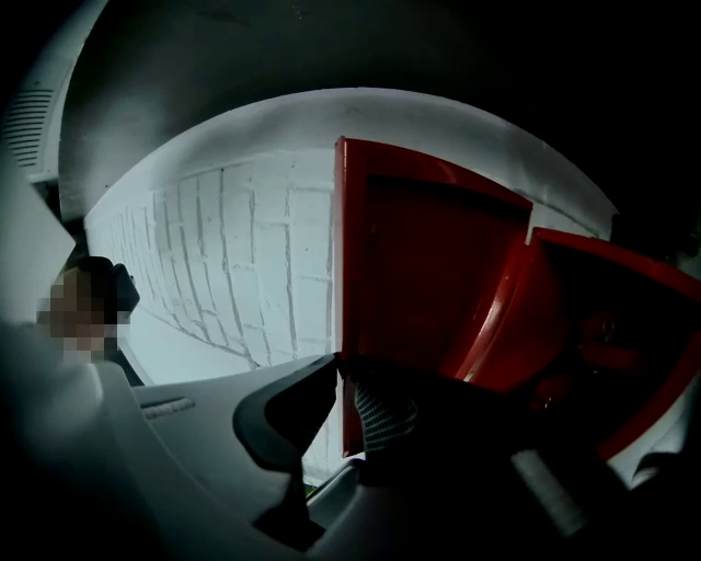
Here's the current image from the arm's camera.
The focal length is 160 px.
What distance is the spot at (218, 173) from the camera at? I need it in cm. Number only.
19.5
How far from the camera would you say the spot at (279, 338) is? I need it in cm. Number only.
28.6
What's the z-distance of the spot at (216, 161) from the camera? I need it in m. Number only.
0.187
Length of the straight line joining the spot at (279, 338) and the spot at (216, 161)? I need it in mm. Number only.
325
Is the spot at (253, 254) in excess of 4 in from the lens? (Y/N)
Y
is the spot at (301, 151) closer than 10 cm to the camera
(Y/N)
N
